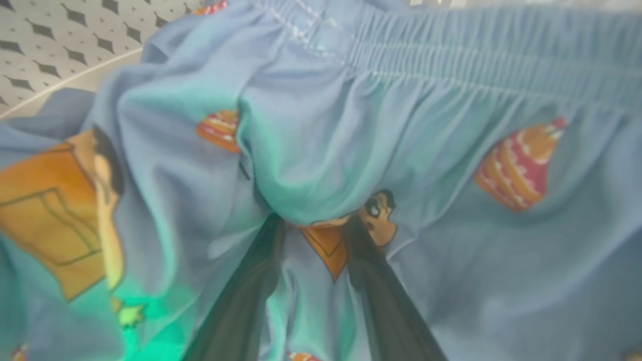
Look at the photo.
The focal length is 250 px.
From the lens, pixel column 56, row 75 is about 10.2 centimetres away.
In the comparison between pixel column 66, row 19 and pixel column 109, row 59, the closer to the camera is pixel column 66, row 19.
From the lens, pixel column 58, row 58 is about 9.6 centimetres away.
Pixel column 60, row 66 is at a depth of 9.9 centimetres.
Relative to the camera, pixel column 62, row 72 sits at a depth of 10.2 centimetres.
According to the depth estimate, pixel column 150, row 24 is 10.3 centimetres from the camera.
